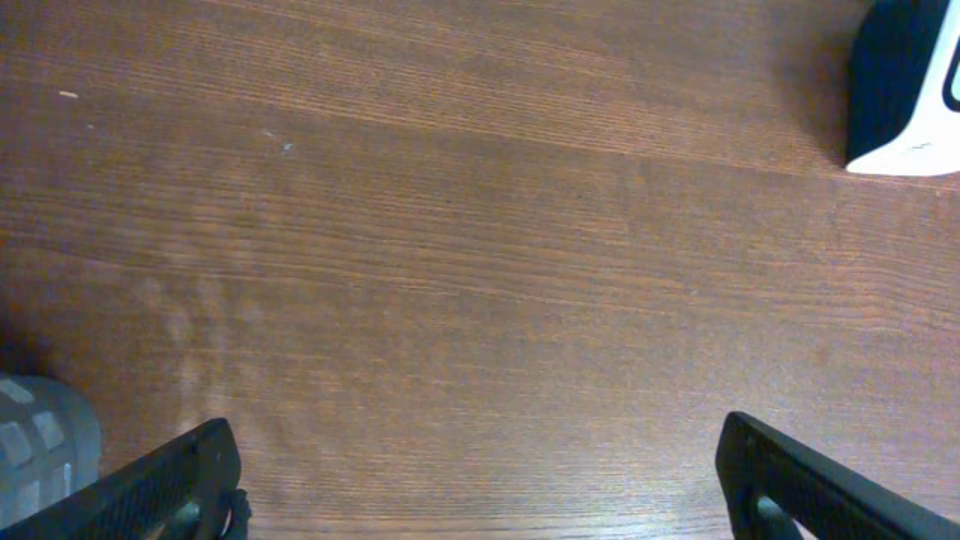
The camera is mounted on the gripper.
- Forward gap along the gripper's axis between gripper tips and the white barcode scanner?
[a] 248 mm
[b] 477 mm
- a
- Tell me which way, left or right, the TCP should go for the white barcode scanner.
[a] left
[b] right
- b
- Is the white barcode scanner higher or lower than the gripper's aim point in the wrist camera, and by what distance?
[a] up by 47 mm
[b] down by 47 mm
- a
